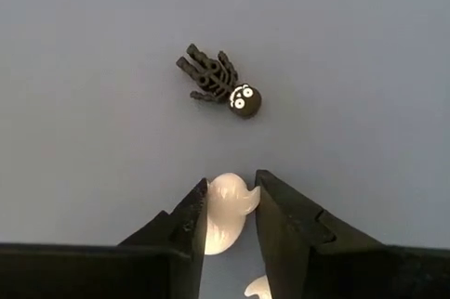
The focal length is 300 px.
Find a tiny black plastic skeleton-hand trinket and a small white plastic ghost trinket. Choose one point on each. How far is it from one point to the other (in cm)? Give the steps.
Tiny black plastic skeleton-hand trinket: pixel (213, 74), depth: about 10.8 cm
Small white plastic ghost trinket: pixel (233, 201), depth: about 10.3 cm
Gap across the image: about 4.5 cm
Depth gap = 10.8 - 10.3 = 0.5 cm
Total distance = sqrt(gap across the image^2 + depth gap^2) = sqrt(4.5^2 + 0.5^2) = 4.5 cm
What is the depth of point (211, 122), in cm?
11.6
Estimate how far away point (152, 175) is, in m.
0.116
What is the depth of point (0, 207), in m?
0.121
